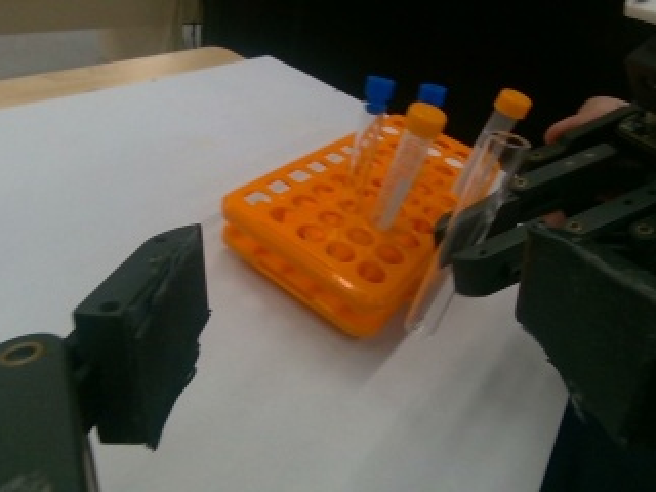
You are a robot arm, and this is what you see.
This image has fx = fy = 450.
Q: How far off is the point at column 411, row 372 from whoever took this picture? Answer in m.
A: 0.272 meters.
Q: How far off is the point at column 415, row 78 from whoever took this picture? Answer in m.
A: 1.174 meters.
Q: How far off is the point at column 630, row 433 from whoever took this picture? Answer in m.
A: 0.070 meters.
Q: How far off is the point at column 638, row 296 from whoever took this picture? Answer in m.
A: 0.068 meters.
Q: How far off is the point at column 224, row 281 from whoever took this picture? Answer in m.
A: 0.293 meters.
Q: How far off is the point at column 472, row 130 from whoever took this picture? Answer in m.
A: 1.120 meters.
